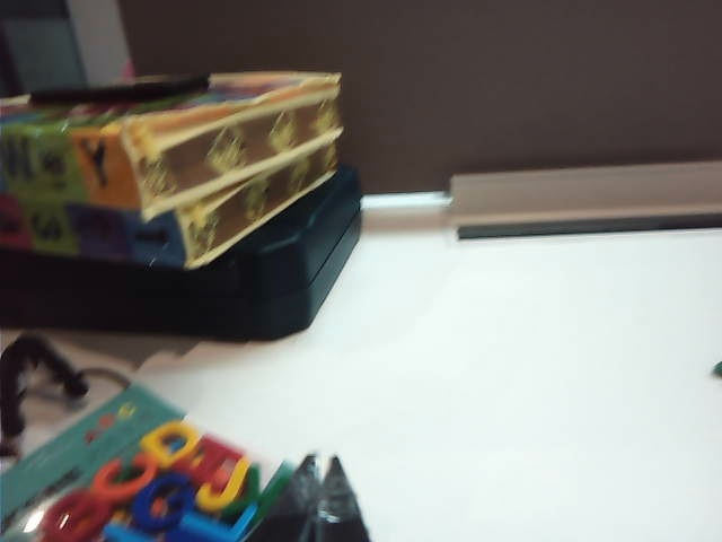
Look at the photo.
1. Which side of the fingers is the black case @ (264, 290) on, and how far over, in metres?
Left 0.082 metres.
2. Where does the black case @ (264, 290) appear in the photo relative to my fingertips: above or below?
Above.
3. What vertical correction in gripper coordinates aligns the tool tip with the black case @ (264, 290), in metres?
Down 0.141 metres.
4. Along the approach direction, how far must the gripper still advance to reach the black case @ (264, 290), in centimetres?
30.2 centimetres.
